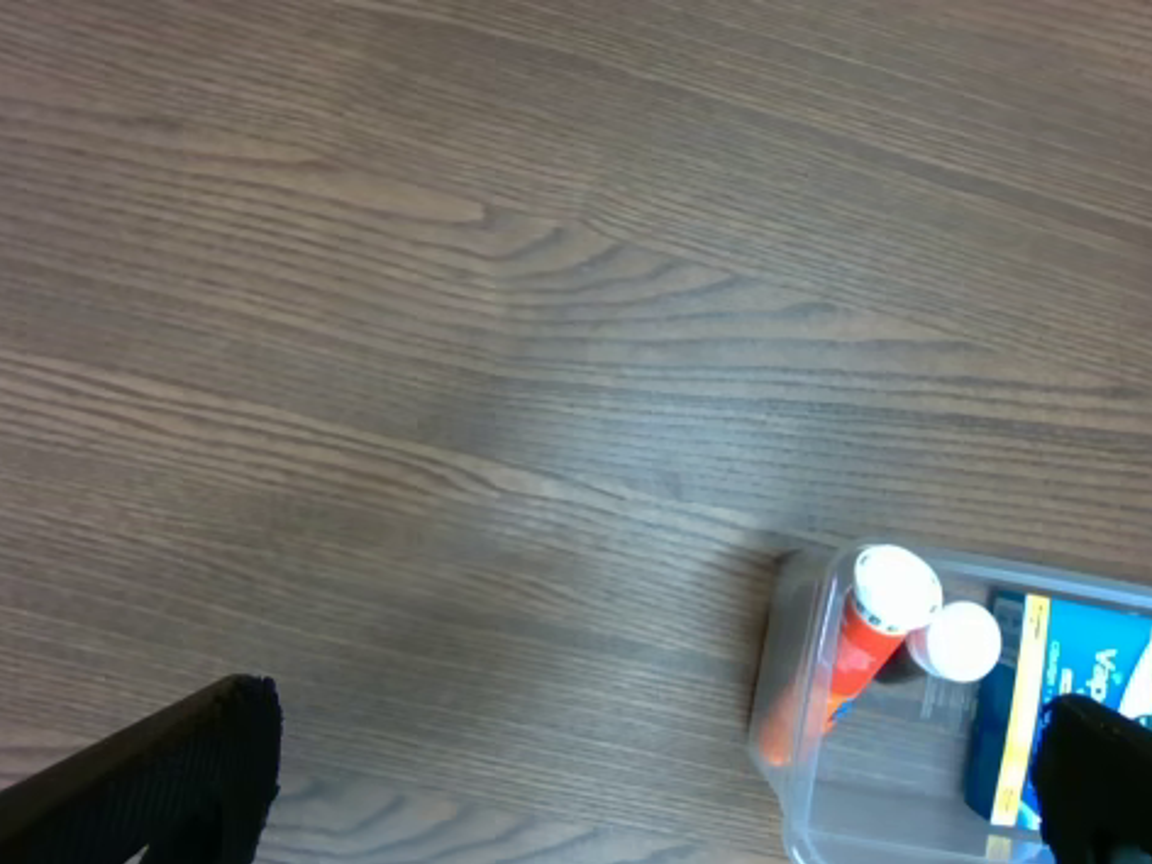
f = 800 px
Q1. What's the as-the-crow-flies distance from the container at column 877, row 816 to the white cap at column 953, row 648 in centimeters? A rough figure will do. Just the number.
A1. 16

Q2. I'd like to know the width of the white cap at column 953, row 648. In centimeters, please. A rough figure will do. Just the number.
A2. 3

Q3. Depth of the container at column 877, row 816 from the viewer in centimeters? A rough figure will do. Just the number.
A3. 40

